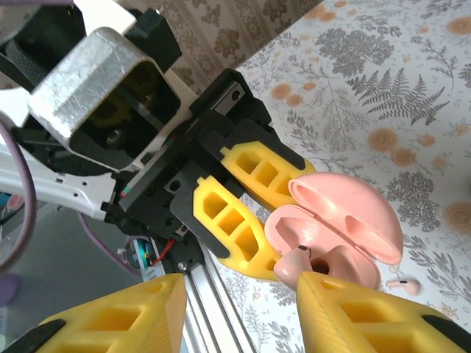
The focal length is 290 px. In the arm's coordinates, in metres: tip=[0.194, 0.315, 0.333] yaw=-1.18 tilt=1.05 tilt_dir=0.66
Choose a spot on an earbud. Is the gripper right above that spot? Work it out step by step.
Earbud: at (294, 265)
Spot straight below the gripper: (349, 331)
Offset right in the picture ~ 0.015 m, after correcting for the viewing angle (in raw pixels, the point is left of the landing spot)
Offset up in the picture ~ 0.008 m
Picture right, in the arm's axes = (cos(yaw), sin(yaw)) = (cos(-1.18), sin(-1.18)) = (0.381, -0.925)
Picture up, in the arm's axes = (-sin(yaw), cos(yaw)) = (0.925, 0.381)
Move = offset right * picture right + offset up * picture up = 0.015 * (0.381, -0.925) + 0.008 * (0.925, 0.381) = (0.013, -0.011) m
Target = tip + move = (0.194, 0.315) + (0.013, -0.011) = (0.207, 0.304) m
Distance to move = sqrt(0.013**2 + (-0.011)**2) = 0.017 m
Lined up (within 0.02 m)? 0.017 < 0.02, so yes
